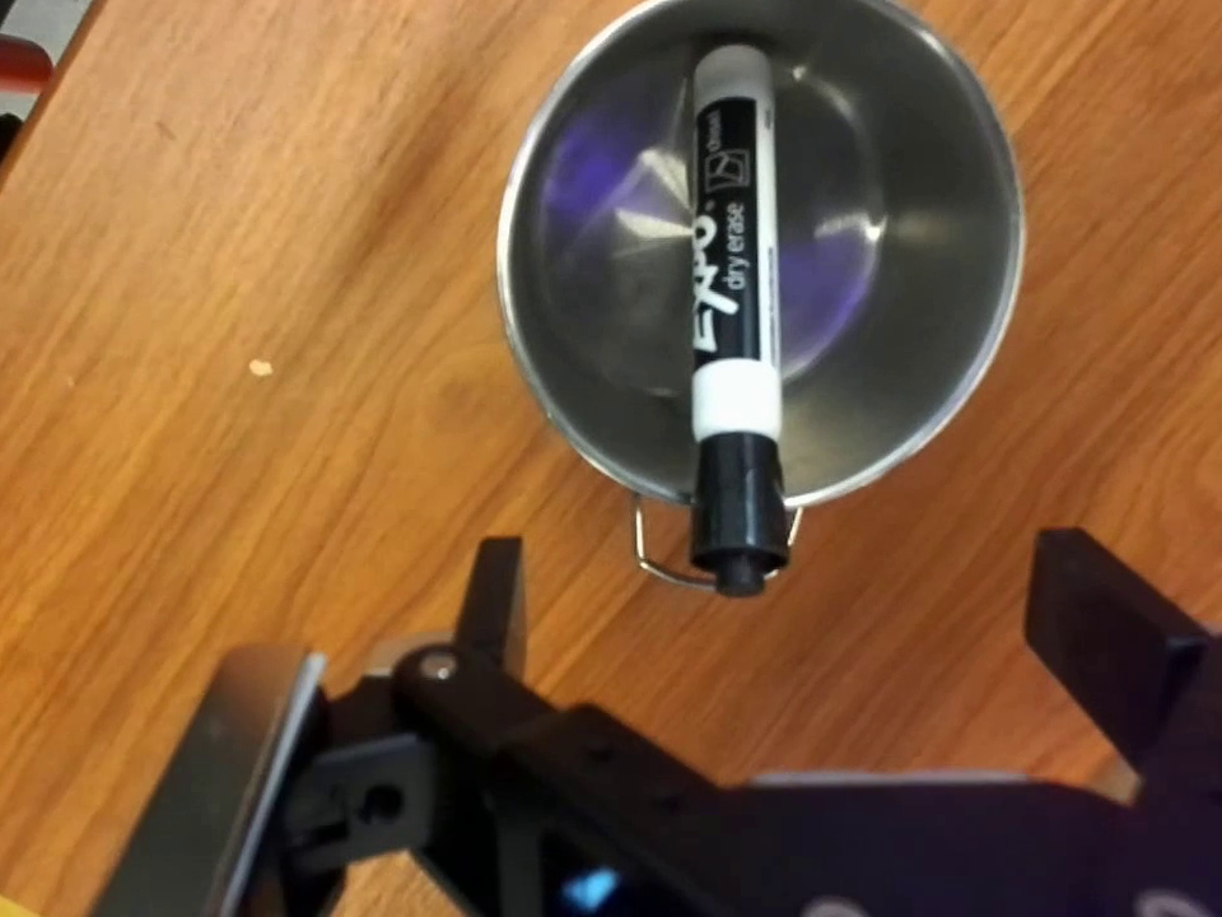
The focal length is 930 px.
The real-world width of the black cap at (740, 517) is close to 2 centimeters.
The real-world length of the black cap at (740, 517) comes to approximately 3 centimeters.
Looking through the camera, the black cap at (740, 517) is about 19 centimeters away.
